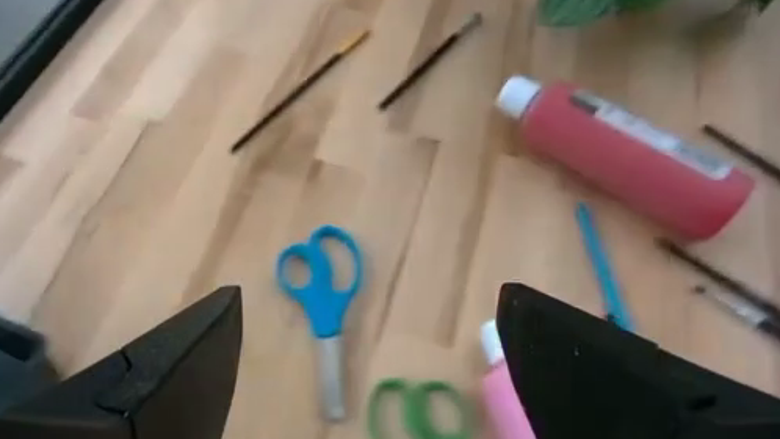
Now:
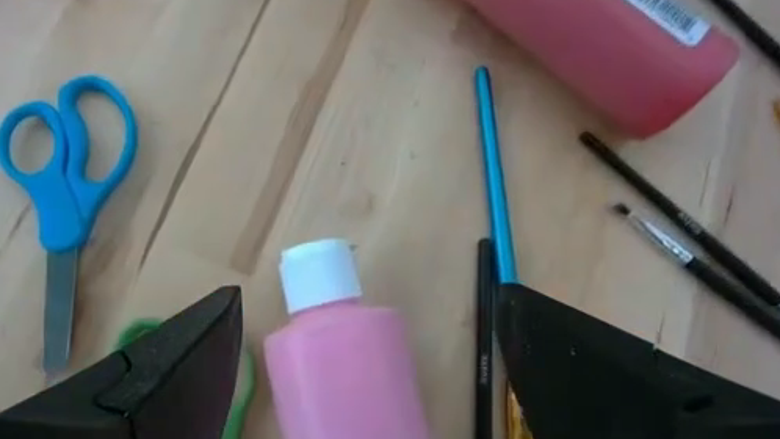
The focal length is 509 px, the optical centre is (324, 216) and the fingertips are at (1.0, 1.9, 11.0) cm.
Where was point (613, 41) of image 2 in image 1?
[667, 181]
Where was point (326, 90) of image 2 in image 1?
[478, 227]
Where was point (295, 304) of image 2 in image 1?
[493, 358]
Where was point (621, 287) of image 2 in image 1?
[712, 344]
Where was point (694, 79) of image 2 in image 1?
[727, 200]
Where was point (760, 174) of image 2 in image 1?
out of view
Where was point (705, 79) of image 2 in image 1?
[735, 199]
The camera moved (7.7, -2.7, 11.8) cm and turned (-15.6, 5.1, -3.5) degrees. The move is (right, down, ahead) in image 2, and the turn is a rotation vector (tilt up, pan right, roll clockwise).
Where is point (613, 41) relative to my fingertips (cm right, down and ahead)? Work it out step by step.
Same point in image 1: (667, 181)
Lens distortion: small, but the shift is too small to rely on once the turn is undone
Estimated depth ~ 19.7 cm
Right of the camera = (x - centre x) * depth / focal length = (613 - 324) * 19.7 / 509 = 11.2 cm
Down from the camera = (y - centre y) * depth / focal length = (41 - 216) * 19.7 / 509 = -6.8 cm
From the fingertips = (right, down, depth) - fingertips = (11.2, -6.8, 19.7) - (1.0, 1.9, 11.0) = (10.2, -8.7, 8.7) cm
Is that point where the fingertips would close? no
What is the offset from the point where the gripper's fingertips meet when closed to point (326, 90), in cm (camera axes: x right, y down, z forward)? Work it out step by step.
Same point in image 1: (478, 227)
Lens distortion: small
With the camera's turn undone = (478, 227) rotated by (15.6, -5.1, 3.5) degrees = (437, 95)
Parallax in x = 437 - 326 = 111 px
Pixels from centre = 437 - 324 = 113 px
Depth = (focal length * move right - pixels from centre * move ahead) / parallax = (509 * 7.7 - 113 * 11.8) / 111 = (3919.3 - 1333.4) / 111 = 2585.9 / 111 = 23.3 cm
Right of the camera = (x - centre x) * depth / focal length = (326 - 324) * 23.3 / 509 = 0.1 cm
Down from the camera = (y - centre y) * depth / focal length = (90 - 216) * 23.3 / 509 = -5.8 cm
From the fingertips = (right, down, depth) - fingertips = (0.1, -5.8, 23.3) - (1.0, 1.9, 11.0) = (-0.9, -7.7, 12.3) cm
Is that point where the fingertips would close? no
